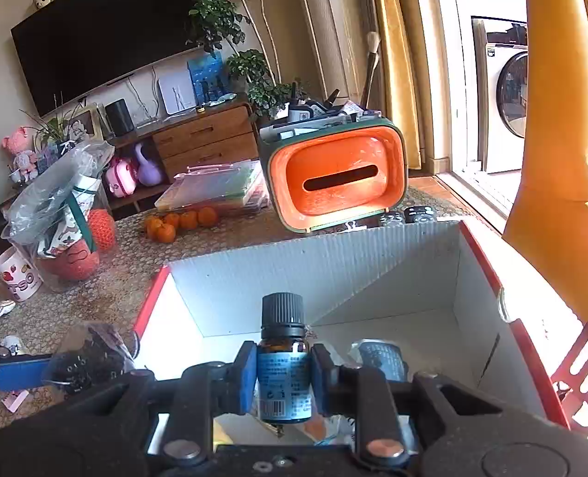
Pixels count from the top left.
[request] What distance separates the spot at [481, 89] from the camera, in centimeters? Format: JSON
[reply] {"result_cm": 137.5}
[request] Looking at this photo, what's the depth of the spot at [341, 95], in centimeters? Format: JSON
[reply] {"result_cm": 162.9}
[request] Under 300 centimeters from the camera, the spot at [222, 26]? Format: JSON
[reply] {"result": true}
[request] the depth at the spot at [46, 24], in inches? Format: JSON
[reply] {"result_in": 52.7}
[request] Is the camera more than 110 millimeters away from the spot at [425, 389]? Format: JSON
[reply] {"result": false}
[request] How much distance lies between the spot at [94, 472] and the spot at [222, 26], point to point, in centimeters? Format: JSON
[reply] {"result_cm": 183.7}
